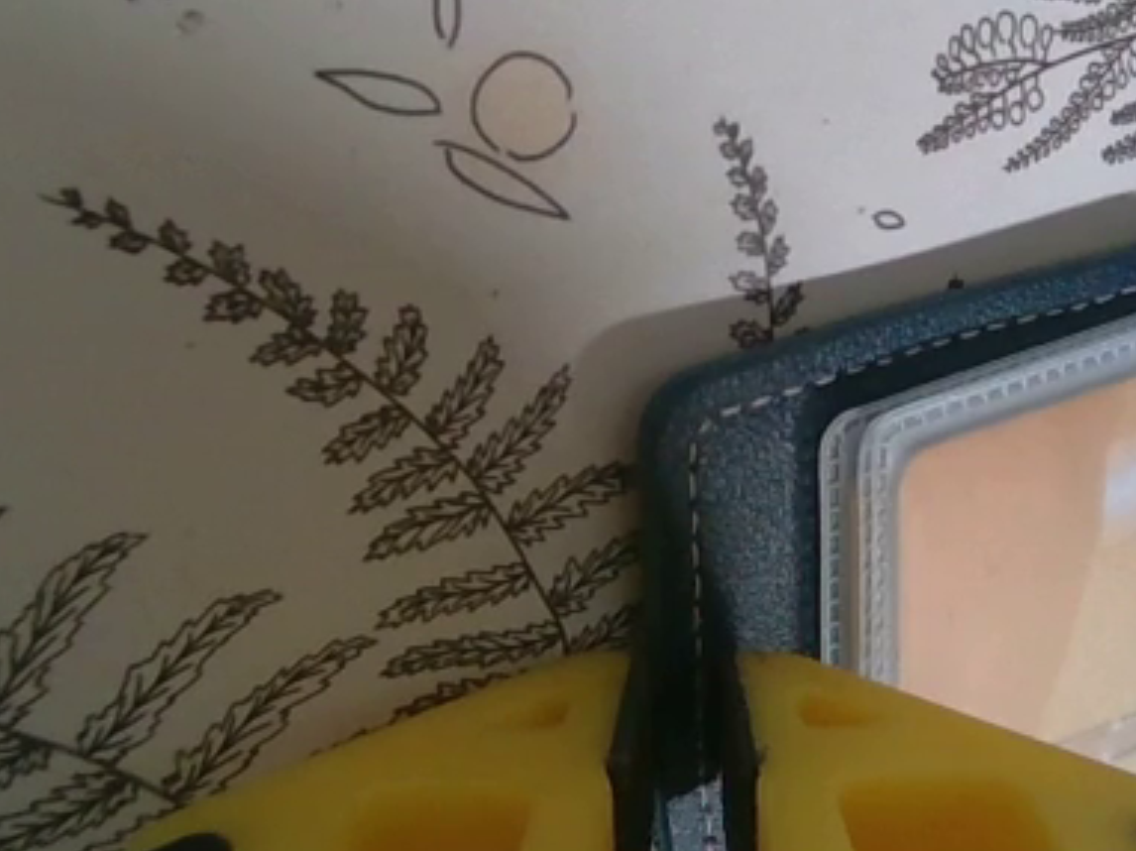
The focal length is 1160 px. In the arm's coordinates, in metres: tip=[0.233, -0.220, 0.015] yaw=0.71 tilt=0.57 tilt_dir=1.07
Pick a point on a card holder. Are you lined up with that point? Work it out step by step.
Card holder: pixel (774, 456)
Spot straight below the gripper: (686, 702)
Gap right in the picture ≈ 0.007 m
Gap up in the picture ≈ 0.022 m
Picture right, in the arm's axes = (cos(yaw), sin(yaw)) = (cos(0.71), sin(0.71)) = (0.758, 0.652)
Picture up, in the arm's axes = (-sin(yaw), cos(yaw)) = (-0.652, 0.758)
Move = gap right × picture right + gap up × picture up = 0.007 × (0.758, 0.652) + 0.022 × (-0.652, 0.758) = (-0.009, 0.021) m
Goal = tip + move = (0.233, -0.220) + (-0.009, 0.021) = (0.224, -0.199) m
Length of the move = √((-0.009)² + 0.021²) = 0.023 m
Lined up (within 0.02 m)? 0.023 ≥ 0.02, so no
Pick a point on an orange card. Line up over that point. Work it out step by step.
Orange card: pixel (1101, 548)
Spot straight below the gripper: (686, 702)
Gap right in the picture ≈ 0.038 m
Gap up in the picture ≈ 0.007 m
Picture right, in the arm's axes = (cos(yaw), sin(yaw)) = (cos(0.71), sin(0.71)) = (0.758, 0.652)
Picture up, in the arm's axes = (-sin(yaw), cos(yaw)) = (-0.652, 0.758)
Move = gap right × picture right + gap up × picture up = 0.038 × (0.758, 0.652) + 0.007 × (-0.652, 0.758) = (0.024, 0.030) m
Goal = tip + move = (0.233, -0.220) + (0.024, 0.030) = (0.257, -0.190) m
Length of the move = √(0.024² + 0.030²) = 0.038 m
Lined up to begin with (within 0.02 m)? 0.038 ≥ 0.02, so no
